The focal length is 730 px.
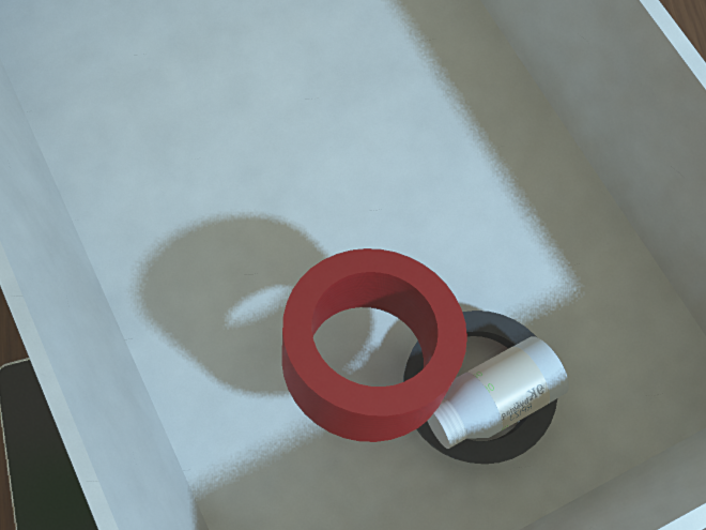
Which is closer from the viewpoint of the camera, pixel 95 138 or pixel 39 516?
pixel 39 516

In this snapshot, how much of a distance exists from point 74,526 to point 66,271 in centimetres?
18.4

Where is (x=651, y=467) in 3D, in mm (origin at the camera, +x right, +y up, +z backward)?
(196, -133, -488)

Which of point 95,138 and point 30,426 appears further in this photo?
point 95,138

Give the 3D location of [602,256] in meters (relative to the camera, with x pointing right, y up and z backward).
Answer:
(0.187, 0.006, -0.555)

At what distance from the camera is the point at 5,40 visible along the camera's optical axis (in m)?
0.617

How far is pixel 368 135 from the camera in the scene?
585mm

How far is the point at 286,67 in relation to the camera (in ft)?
1.975

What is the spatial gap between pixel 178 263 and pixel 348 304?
0.156 meters

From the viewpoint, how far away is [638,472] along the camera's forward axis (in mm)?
494

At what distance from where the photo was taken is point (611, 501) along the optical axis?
45.3 centimetres

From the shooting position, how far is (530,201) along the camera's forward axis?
1.862ft

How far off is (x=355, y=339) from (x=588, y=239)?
19.2 cm

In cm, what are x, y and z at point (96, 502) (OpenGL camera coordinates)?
(-12.9, -12.0, -36.1)

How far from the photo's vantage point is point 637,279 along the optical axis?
55.0 cm

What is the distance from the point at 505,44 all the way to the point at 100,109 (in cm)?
34.0

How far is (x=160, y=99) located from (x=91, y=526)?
338 millimetres

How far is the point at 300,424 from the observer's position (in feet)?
1.743

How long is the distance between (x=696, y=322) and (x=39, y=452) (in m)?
0.492

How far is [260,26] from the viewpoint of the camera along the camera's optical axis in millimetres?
612
